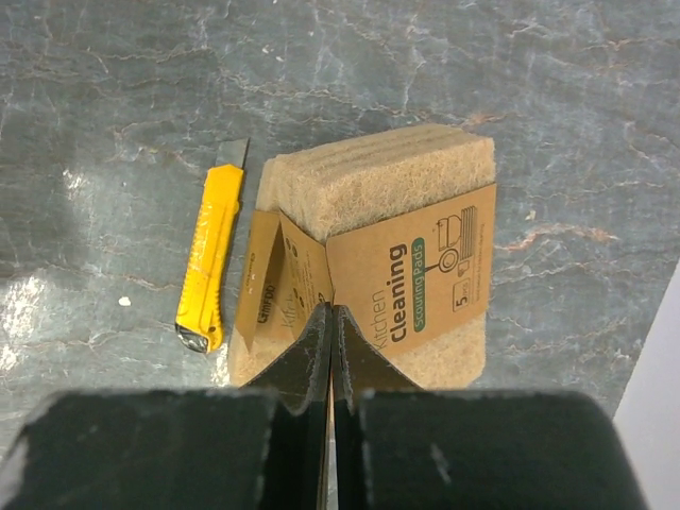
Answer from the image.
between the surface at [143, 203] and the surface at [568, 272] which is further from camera That's the surface at [568, 272].
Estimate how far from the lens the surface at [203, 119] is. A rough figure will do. Depth: 0.28 m.
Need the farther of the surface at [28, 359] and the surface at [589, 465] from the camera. The farther one is the surface at [28, 359].
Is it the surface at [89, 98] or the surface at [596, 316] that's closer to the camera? Closer: the surface at [89, 98]
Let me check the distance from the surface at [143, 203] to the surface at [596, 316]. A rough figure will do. ~0.40 m
